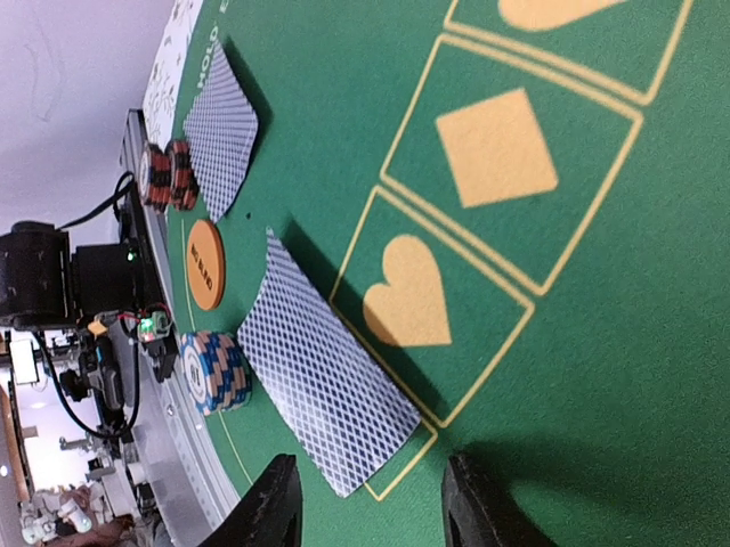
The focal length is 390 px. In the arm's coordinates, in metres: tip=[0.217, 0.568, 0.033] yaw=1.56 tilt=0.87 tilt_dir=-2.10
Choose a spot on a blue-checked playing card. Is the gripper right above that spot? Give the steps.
Blue-checked playing card: at (348, 415)
Where the gripper would land: (411, 448)
Error right in the image: about -0.022 m
Error up in the image: about 0.007 m
Image right, in the arm's axes = (cos(yaw), sin(yaw)) = (cos(1.56), sin(1.56)) = (0.011, 1.000)
Image up, in the arm's axes = (-sin(yaw), cos(yaw)) = (-1.000, 0.011)
Move = error right * image right + error up * image up = -0.022 * (0.011, 1.000) + 0.007 * (-1.000, 0.011) = (-0.007, -0.022) m
New position = tip + move = (0.217, 0.568) + (-0.007, -0.022) = (0.210, 0.546) m
Distance to move = sqrt((-0.007)^2 + (-0.022)^2) = 0.023 m
Lined up (within 0.02 m)? 0.023 >= 0.02, so no
